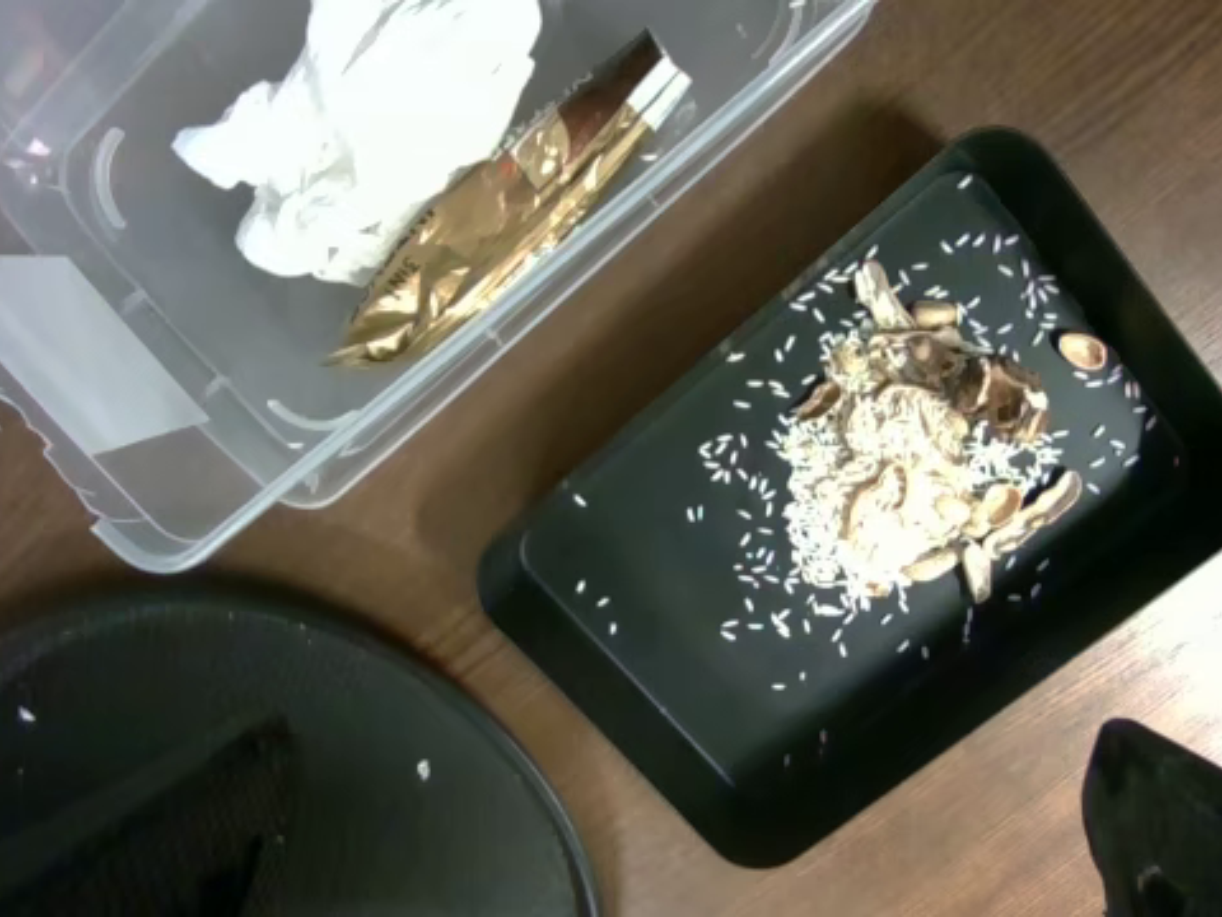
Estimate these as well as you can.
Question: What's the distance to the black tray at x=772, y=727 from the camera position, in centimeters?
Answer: 38.2 cm

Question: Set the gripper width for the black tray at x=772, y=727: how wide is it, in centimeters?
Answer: 19.1 cm

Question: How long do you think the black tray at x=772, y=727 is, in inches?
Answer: 11.1 in

